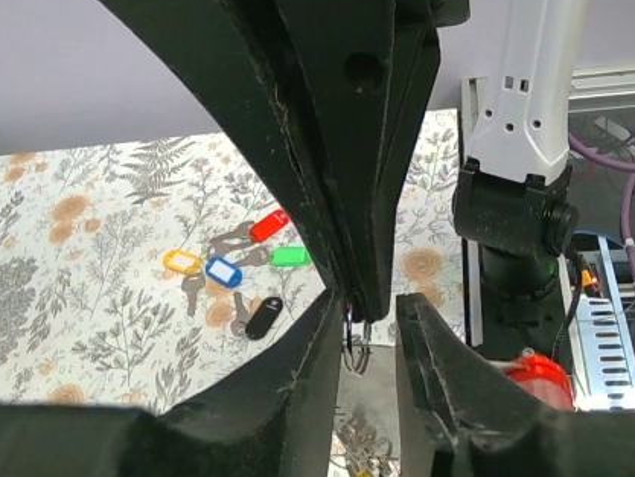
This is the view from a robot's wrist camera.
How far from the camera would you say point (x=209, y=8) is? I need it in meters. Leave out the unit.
0.093
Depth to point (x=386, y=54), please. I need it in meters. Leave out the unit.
0.100
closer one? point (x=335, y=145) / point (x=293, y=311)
point (x=335, y=145)
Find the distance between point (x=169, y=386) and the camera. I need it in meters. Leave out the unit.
0.552
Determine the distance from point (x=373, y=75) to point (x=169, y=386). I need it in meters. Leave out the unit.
0.495
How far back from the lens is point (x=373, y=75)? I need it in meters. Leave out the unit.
0.106
